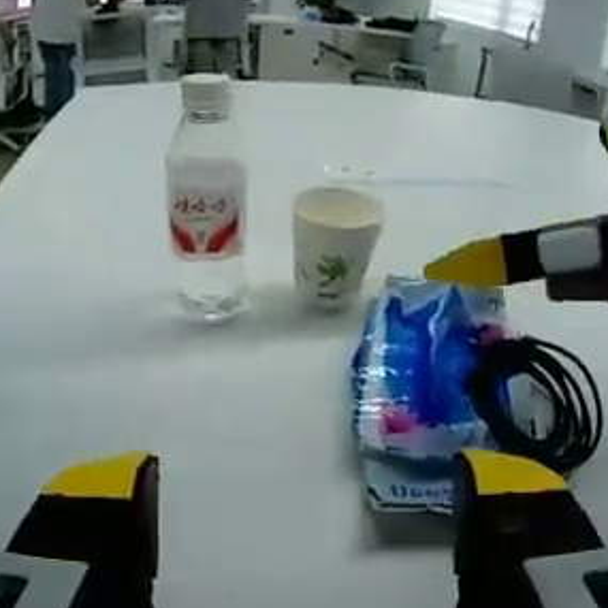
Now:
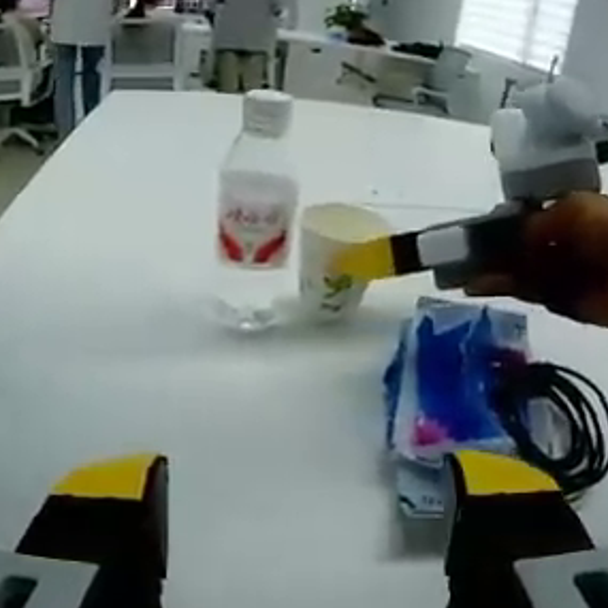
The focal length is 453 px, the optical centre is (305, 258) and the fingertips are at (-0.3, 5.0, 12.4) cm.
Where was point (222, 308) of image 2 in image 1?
[186, 301]
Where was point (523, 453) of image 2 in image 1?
[501, 436]
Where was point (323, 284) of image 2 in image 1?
[316, 272]
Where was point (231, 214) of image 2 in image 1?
[179, 204]
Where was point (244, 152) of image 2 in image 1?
[187, 139]
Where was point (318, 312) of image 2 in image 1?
[314, 301]
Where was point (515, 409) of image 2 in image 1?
[493, 388]
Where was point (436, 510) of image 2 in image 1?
[410, 503]
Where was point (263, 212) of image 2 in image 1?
[211, 199]
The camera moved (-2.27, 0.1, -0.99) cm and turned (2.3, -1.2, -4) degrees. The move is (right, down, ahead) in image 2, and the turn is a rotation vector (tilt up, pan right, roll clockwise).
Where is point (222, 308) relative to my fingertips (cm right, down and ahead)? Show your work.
Same point in image 1: (186, 301)
Lens distortion: too large to triangulate
Depth ~ 34.8 cm
Right of the camera = (x - centre x) * depth / focal length = (222 - 305) * 34.8 / 453 = -6.4 cm
Down from the camera = (y - centre y) * depth / focal length = (308 - 258) * 34.8 / 453 = 3.8 cm
Offset = (right, down, depth) - fingertips = (-6.4, 3.8, 34.8) - (-0.3, 5.0, 12.4) = (-6.1, -1.2, 22.4) cm
Between the fingers? no
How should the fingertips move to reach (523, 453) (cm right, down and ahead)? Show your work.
Same point in image 1: (501, 436)
Lens distortion: too large to triangulate
Depth ~ 24.3 cm
Right of the camera ~ 13.8 cm
Down from the camera ~ 12.3 cm
Offset = (right, down, depth) - fingertips = (13.8, 12.3, 24.3) - (-0.3, 5.0, 12.4) = (14.1, 7.3, 11.9) cm
Between the fingers? no
